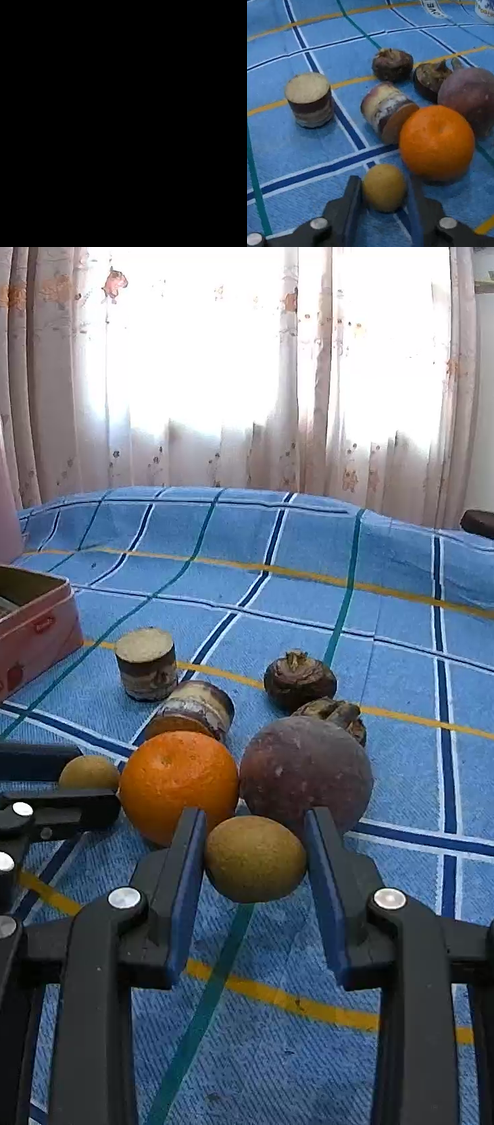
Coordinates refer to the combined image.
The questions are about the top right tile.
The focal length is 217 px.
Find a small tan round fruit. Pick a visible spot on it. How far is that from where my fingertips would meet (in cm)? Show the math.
Where the fingertips would meet: pixel (382, 184), depth ≈ 13.1 cm
Small tan round fruit: pixel (385, 187), depth ≈ 10.9 cm
Forward = object depth - fingertip depth = 10.9 - 13.1 = -2.2 cm
Right of the fingertips ≈ 0.1 cm
Down from the fingertips ≈ -0.4 cm
Straight-line distance = √(forward² + right² + down²) = √((-2.2)² + 0.1² + (-0.4)²) = 2.2 cm
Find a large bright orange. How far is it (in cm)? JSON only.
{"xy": [436, 143], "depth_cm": 11.3}
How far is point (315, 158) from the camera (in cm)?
14.0
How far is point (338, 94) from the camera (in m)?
0.182
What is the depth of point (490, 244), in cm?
6.6
